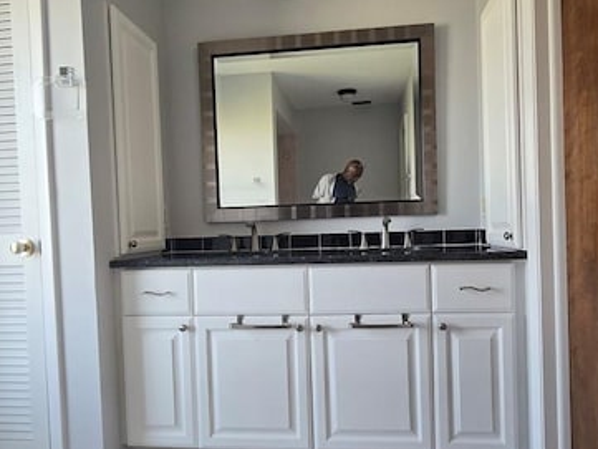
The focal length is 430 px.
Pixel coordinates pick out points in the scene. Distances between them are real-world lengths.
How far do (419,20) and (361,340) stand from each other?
1564 millimetres

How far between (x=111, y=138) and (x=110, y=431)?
117 cm

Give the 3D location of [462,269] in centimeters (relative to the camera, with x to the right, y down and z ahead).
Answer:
(61, 17, 161)

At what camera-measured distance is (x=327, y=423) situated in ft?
5.48

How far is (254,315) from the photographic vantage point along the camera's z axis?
1713 millimetres

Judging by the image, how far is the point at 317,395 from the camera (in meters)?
1.68

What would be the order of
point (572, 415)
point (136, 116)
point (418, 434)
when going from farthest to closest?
point (136, 116) → point (418, 434) → point (572, 415)

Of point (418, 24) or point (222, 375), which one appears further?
point (418, 24)

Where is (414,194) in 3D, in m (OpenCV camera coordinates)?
(0.57, -0.14, 2.13)

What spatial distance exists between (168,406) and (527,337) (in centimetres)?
141

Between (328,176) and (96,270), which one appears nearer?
(96,270)

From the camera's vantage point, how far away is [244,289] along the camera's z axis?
1.72m

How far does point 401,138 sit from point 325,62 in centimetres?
54

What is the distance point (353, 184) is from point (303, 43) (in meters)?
0.74

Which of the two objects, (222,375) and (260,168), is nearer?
(222,375)

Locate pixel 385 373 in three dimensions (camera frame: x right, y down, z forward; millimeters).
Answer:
(331, 574, 1640)

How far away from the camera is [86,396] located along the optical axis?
1.66m

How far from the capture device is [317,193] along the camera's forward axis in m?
2.20

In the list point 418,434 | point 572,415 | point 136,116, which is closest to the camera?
point 572,415

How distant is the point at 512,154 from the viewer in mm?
1584

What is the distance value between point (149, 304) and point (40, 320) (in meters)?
0.40

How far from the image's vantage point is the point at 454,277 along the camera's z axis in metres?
1.61

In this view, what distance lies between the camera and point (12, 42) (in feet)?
5.55
